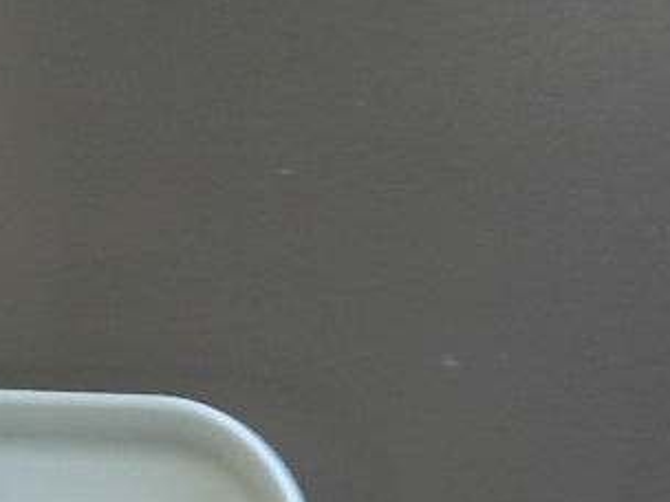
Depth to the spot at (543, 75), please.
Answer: 23.3 cm
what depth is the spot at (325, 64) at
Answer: 24.0 cm
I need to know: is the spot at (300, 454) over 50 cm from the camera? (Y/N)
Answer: N
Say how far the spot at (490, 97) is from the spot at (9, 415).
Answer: 13.2 cm
